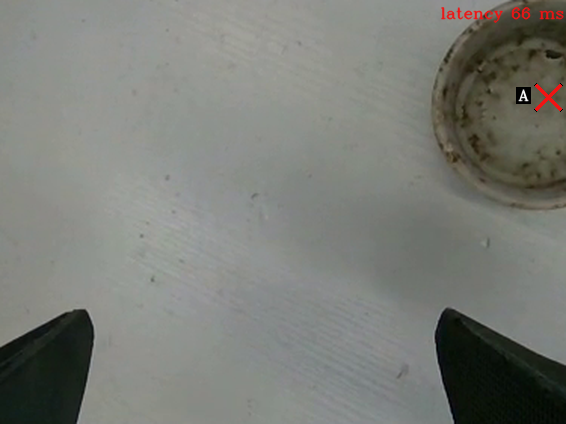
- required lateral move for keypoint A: right
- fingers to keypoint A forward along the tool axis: 10.4 cm
